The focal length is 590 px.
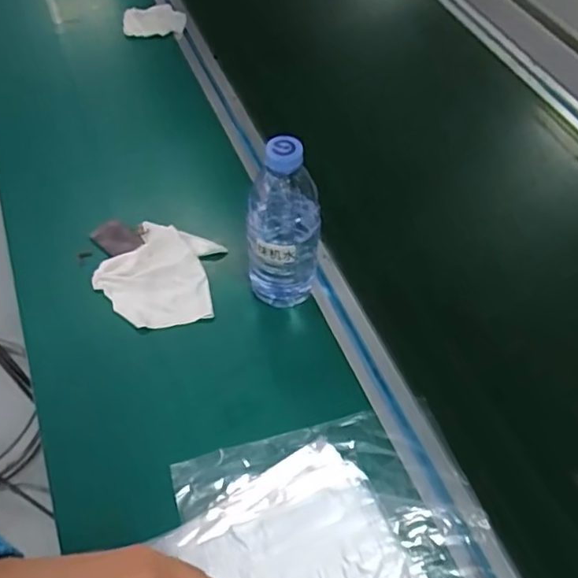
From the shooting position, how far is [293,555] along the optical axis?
1.570ft

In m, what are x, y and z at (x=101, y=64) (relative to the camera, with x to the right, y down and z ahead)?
(-0.332, -0.397, 1.029)

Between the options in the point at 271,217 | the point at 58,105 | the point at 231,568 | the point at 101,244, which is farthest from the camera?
the point at 58,105

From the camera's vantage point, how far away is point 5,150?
1357mm

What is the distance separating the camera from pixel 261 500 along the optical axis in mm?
501

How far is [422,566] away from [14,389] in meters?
1.162

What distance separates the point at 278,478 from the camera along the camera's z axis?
513 mm

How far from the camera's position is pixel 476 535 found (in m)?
0.493

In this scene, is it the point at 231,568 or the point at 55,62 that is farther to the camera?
the point at 55,62

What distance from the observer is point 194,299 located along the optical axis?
0.627 m

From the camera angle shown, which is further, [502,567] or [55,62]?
[55,62]

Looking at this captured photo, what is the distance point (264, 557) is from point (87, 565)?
17.2 cm

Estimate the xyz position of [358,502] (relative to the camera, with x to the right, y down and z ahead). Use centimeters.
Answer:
(6.0, 18.3, 50.3)

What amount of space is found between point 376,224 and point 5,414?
138.8 cm

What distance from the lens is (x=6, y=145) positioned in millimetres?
1344

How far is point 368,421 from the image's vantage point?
55.2 centimetres

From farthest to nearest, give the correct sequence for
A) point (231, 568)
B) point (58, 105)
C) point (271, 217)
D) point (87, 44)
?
point (58, 105)
point (87, 44)
point (271, 217)
point (231, 568)

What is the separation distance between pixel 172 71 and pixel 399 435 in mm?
738

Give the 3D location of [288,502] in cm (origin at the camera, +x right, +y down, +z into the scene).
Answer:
(0.0, 18.3, 50.1)

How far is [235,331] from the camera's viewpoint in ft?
2.051

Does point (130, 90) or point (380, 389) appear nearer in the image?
point (380, 389)

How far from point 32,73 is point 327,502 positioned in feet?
3.402

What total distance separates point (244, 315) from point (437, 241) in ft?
5.843
